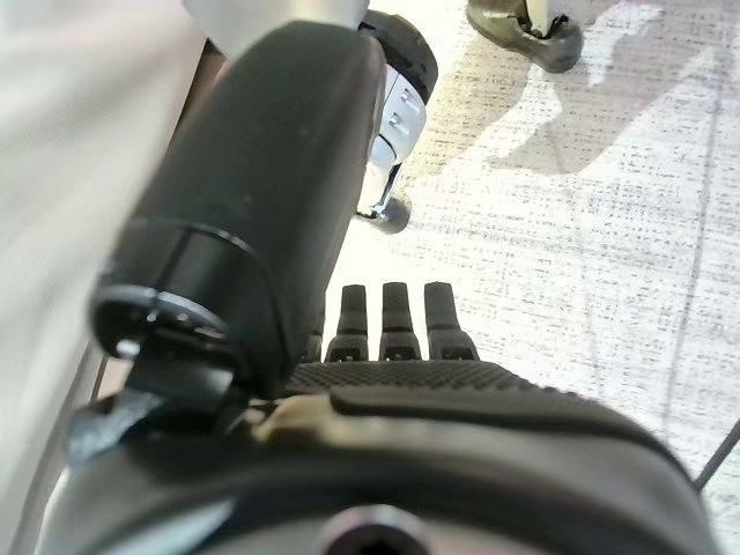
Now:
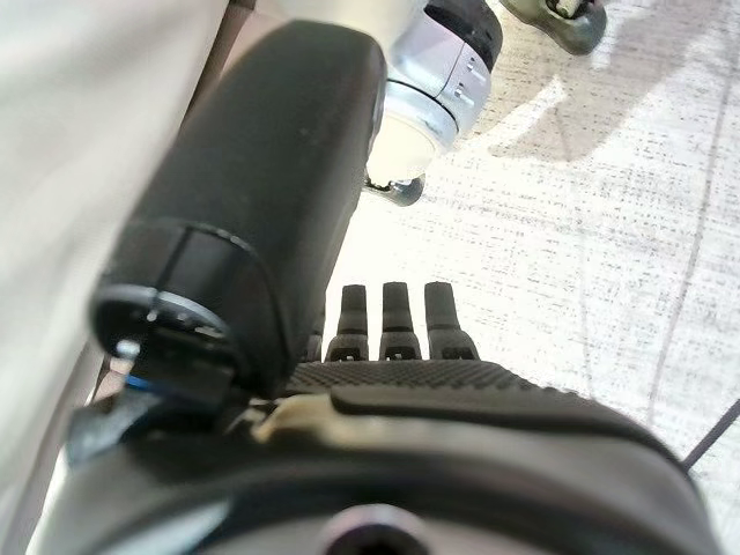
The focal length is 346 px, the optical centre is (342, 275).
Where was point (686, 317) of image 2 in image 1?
[691, 331]
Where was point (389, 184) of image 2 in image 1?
[374, 213]
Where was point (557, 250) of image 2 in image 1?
[550, 269]
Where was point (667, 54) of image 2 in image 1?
[644, 70]
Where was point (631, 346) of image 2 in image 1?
[637, 364]
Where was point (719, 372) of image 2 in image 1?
[734, 387]
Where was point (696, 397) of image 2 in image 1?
[712, 415]
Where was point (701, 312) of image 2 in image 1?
[707, 325]
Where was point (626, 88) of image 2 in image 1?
[604, 105]
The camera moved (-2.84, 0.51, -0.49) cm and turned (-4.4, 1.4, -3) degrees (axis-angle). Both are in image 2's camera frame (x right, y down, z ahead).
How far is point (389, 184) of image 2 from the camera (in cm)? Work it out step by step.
Same point in image 1: (374, 213)
Lens distortion: small
Without the rotation = (374, 213) rotated by (4.4, -1.4, 3) degrees = (370, 187)
Disparity in x = 370 − 389 = -19 px
Pixels from centre = 370 − 342 = 28 px
Depth = (focal length × move right − pixels from centre × move ahead) ÷ disparity = (346 × (-2.84) − 28 × (-0.49)) ÷ (-19) = (-982.64 − (-13.72)) ÷ (-19) = -968.92 ÷ (-19) = 51.0 cm
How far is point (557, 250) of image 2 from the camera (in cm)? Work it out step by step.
Same point in image 1: (550, 269)
Lens distortion: small
Without the rotation = (550, 269) rotated by (4.4, -1.4, 3) degrees = (540, 253)
Disparity in x = 540 − 557 = -17 px
Pixels from centre = 540 − 342 = 198 px
Depth = (focal length × move right − pixels from centre × move ahead) ÷ disparity = (346 × (-2.84) − 198 × (-0.49)) ÷ (-17) = (-982.64 − (-97.02)) ÷ (-17) = -885.62 ÷ (-17) = 52.1 cm
